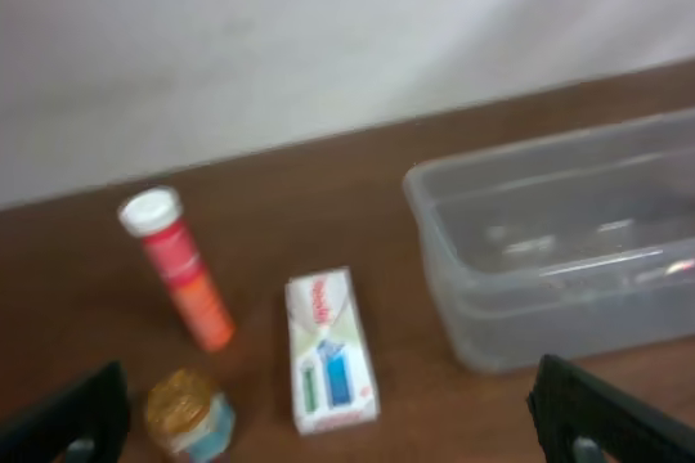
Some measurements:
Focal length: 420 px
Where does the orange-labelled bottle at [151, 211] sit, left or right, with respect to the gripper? left
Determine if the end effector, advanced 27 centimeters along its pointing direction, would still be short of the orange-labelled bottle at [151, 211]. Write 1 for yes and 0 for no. 0
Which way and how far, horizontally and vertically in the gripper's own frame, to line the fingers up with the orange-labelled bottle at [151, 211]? left by 11.2 centimeters and down by 2.9 centimeters
